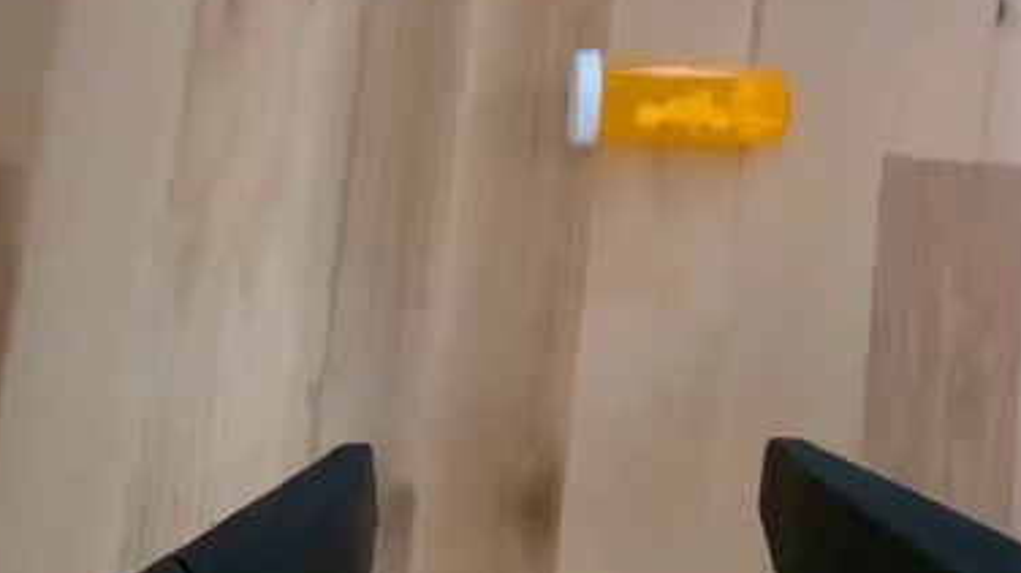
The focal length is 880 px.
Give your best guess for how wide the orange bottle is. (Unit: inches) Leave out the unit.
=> 0.9
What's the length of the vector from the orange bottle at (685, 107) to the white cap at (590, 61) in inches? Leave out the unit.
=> 1.2
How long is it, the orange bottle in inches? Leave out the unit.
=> 2.5
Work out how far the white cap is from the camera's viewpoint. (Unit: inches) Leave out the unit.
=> 10.0
